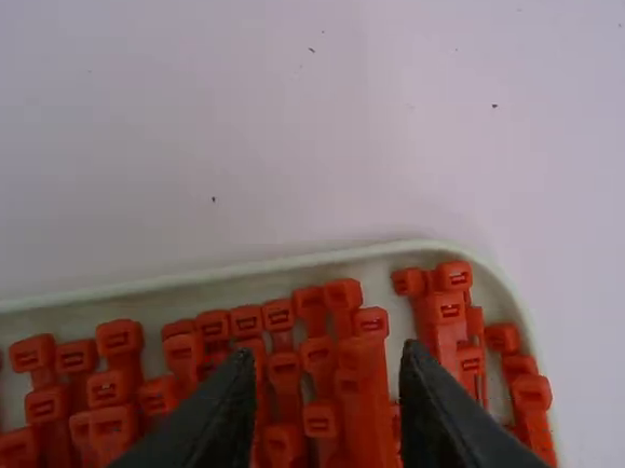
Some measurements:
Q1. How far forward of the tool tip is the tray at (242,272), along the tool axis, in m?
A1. 0.032

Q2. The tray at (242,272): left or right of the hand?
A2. left

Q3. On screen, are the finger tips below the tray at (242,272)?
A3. yes

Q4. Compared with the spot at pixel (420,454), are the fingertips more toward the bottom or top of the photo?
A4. top

